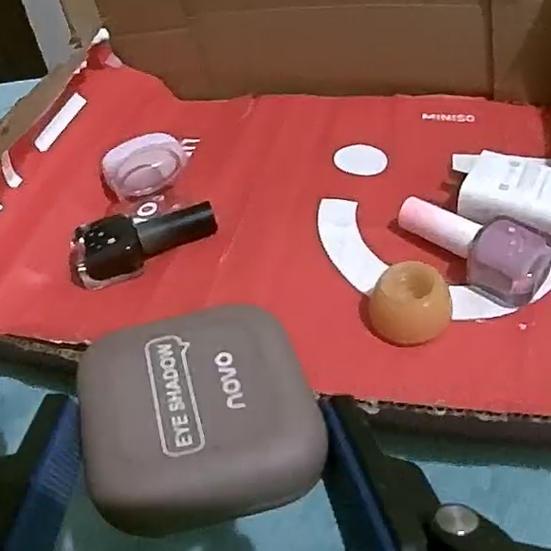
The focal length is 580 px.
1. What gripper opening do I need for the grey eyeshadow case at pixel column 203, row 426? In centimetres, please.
4.7 cm
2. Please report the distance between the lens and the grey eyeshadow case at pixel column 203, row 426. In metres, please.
0.108 m
